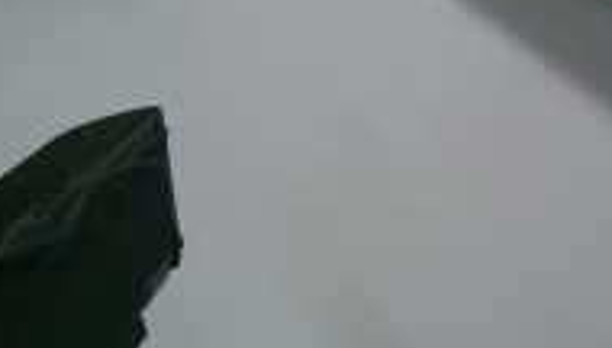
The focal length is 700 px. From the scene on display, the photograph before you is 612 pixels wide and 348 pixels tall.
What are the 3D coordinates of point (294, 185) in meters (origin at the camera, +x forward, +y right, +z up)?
(0.234, -0.003, -0.003)

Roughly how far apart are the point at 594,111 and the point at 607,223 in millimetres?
45

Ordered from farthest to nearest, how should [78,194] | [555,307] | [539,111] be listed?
[539,111], [555,307], [78,194]

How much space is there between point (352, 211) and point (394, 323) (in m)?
0.039

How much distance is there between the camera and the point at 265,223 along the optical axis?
0.228 m

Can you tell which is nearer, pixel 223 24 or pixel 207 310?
pixel 207 310

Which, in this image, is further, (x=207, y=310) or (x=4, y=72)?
(x=4, y=72)

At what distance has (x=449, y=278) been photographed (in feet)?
0.685

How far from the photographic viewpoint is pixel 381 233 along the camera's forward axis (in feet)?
0.723

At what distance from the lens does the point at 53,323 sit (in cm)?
7.3

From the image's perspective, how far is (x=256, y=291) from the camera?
0.217 meters

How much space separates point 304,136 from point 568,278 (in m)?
0.098

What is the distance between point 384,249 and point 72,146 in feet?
0.472

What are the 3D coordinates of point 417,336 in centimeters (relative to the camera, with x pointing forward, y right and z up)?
(20.2, 3.2, -4.6)

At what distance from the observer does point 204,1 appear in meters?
0.285

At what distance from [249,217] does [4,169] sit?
0.278 ft

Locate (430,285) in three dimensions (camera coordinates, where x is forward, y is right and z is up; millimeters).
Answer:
(209, 37, -33)

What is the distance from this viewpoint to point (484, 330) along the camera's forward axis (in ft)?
0.653

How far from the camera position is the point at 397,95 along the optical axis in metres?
0.248

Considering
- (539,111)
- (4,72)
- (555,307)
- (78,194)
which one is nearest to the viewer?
(78,194)

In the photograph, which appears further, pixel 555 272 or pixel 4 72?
pixel 4 72

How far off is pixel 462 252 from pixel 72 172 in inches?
6.03

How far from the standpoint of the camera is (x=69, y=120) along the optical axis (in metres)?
0.262
